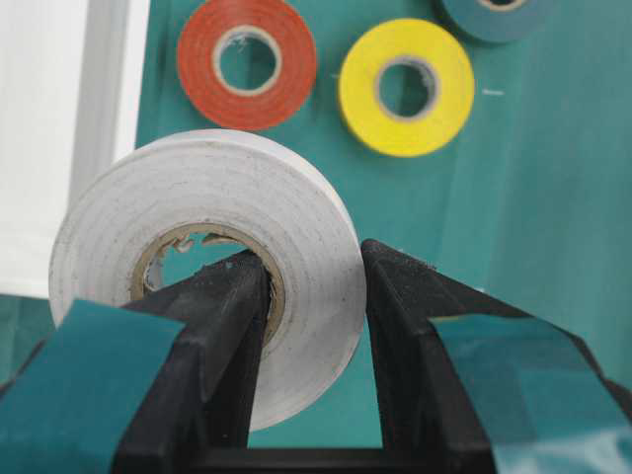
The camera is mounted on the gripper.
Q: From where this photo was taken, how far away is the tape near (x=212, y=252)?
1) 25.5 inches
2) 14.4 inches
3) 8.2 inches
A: 2)
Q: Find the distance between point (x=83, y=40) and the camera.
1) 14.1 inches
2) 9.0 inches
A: 1)
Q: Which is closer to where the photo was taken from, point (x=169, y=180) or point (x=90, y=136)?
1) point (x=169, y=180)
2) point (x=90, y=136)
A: 1)
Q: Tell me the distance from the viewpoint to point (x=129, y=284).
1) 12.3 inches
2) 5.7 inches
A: 2)
